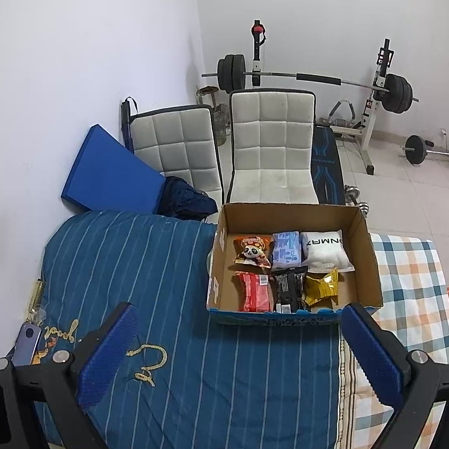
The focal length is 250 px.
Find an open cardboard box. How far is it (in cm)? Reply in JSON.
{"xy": [367, 255], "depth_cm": 49.3}
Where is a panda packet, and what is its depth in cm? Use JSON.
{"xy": [252, 250], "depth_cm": 55.2}
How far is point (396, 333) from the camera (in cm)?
45.1
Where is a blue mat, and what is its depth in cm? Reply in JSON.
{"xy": [107, 174], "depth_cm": 77.5}
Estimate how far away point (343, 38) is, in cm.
139.6
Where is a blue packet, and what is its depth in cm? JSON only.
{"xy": [286, 250], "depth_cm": 54.3}
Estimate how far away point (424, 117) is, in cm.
175.1
